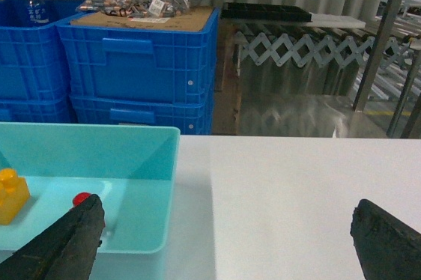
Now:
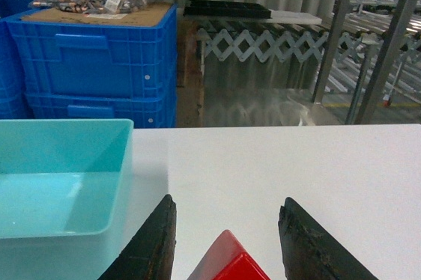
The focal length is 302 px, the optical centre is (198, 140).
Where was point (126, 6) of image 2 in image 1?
[170, 10]
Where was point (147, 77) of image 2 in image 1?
[190, 83]
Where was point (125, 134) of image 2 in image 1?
[171, 142]
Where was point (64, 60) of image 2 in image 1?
[109, 64]
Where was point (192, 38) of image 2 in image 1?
[230, 42]
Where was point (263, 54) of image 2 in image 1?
[301, 59]
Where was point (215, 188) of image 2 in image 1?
[261, 202]
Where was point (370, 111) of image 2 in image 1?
[420, 125]
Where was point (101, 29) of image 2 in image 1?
[147, 34]
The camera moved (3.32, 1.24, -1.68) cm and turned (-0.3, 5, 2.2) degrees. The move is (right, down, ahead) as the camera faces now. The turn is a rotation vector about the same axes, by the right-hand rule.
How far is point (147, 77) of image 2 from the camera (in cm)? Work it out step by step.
Same point in image 1: (190, 83)
Lens distortion: small
With the camera's turn undone = (190, 83) rotated by (0.3, -5, -2.2) degrees = (161, 82)
Disparity in x = 161 - 147 = 14 px
Pixels from centre = 161 - 198 = -37 px
Depth = (focal length × move right - pixels from centre × move ahead) / disparity = (302 × 3.32 - (-37) × (-1.68)) / 14 = (1002.64 - 62.16) / 14 = 940.48 / 14 = 67.2 cm
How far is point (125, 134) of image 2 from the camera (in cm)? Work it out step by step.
Same point in image 1: (171, 142)
Lens distortion: small
With the camera's turn undone = (171, 142) rotated by (0.3, -5, -2.2) degrees = (144, 142)
Disparity in x = 144 - 125 = 19 px
Pixels from centre = 144 - 198 = -54 px
Depth = (focal length × move right - pixels from centre × move ahead) / disparity = (302 × 3.32 - (-54) × (-1.68)) / 19 = (1002.64 - 90.72) / 19 = 911.92 / 19 = 48.0 cm
